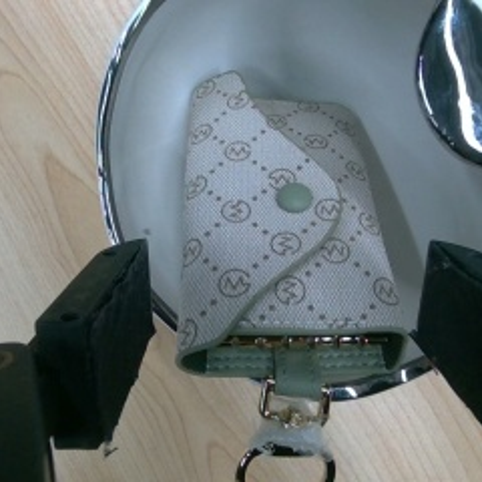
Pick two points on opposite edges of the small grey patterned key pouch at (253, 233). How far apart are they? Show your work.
Actual span ≈ 5.9 cm
Endpoints: (184, 230), (383, 239)
Apparent span = √((383 - 184)² + (239 - 230)²) = 199 px
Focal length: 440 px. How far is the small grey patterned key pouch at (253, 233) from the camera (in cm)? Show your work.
Depth = focal length × actual span / apparent span = 440 × 5.9 / 199 = 13.0 cm
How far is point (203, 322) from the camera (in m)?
0.11
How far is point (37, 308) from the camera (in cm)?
19.9
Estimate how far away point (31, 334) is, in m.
0.20
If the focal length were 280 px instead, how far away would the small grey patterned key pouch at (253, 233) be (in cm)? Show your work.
Depth = focal length × actual span / apparent span = 280 × 5.9 / 199 = 8.3 cm
